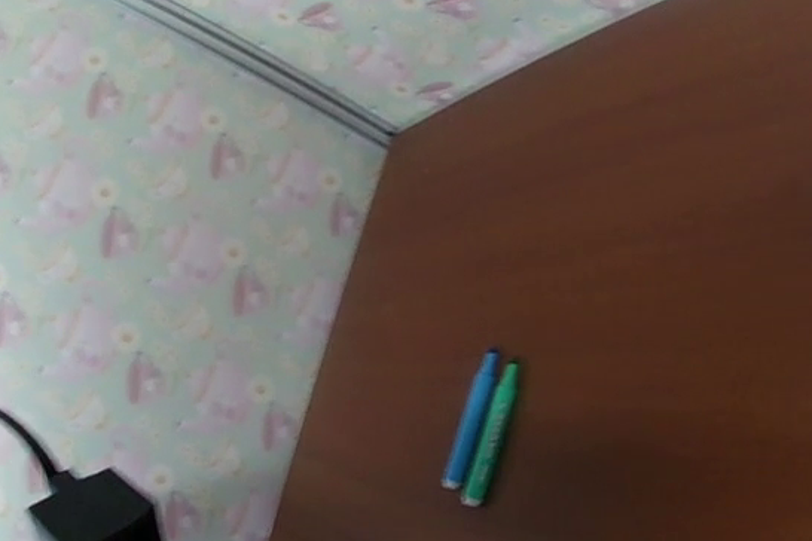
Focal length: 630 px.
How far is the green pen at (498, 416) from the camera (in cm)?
49.7
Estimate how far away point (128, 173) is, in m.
0.75
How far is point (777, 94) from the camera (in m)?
0.38
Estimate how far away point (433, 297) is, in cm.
64.8
